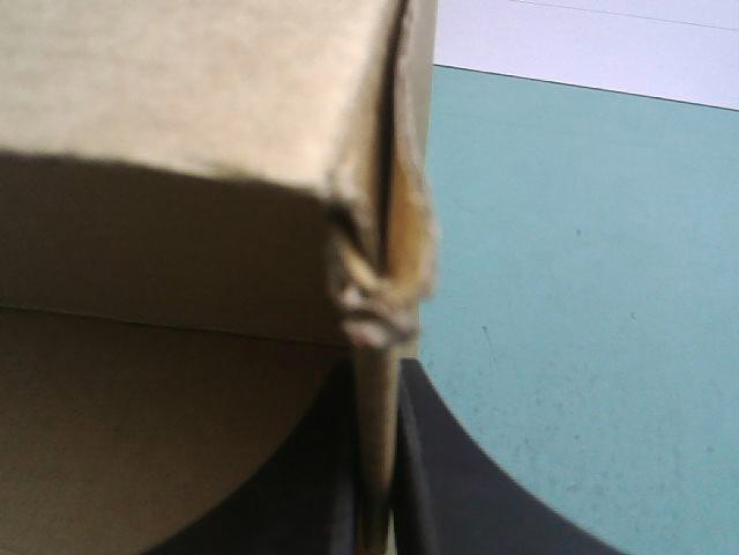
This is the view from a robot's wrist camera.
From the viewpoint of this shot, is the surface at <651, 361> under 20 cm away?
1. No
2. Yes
1
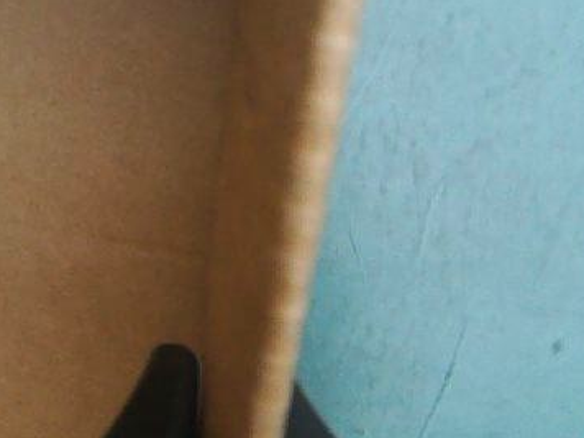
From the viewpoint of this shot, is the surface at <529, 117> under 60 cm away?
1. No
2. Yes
2
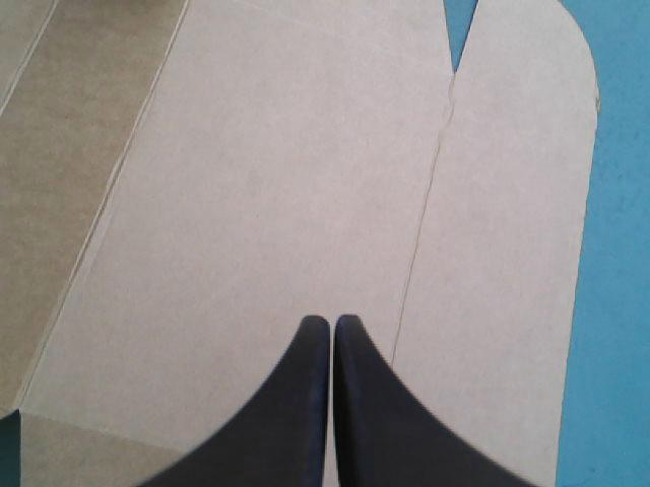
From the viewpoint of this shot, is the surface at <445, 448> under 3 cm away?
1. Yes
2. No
2
